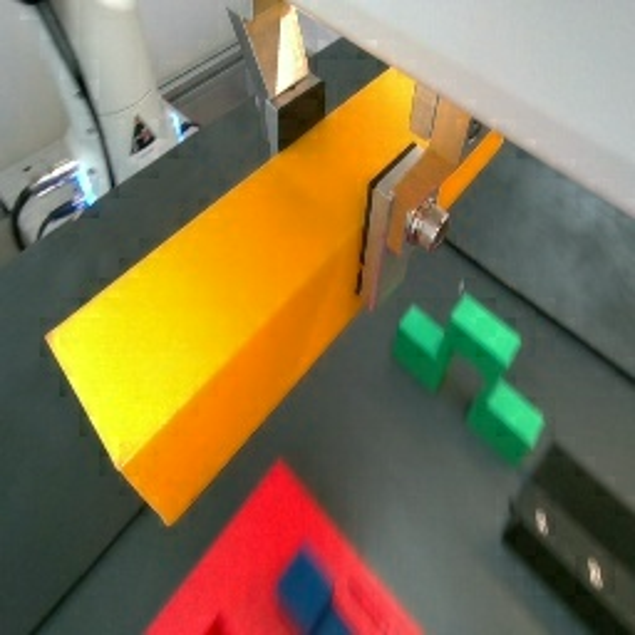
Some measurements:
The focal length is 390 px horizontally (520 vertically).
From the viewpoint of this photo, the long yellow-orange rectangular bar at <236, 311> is 11.1 centimetres away.
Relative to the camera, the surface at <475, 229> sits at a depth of 54.3 centimetres.
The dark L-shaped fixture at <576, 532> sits 37.3 centimetres from the camera.
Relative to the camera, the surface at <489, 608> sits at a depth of 34.7 centimetres.
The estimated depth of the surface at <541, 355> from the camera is 47.4 centimetres.
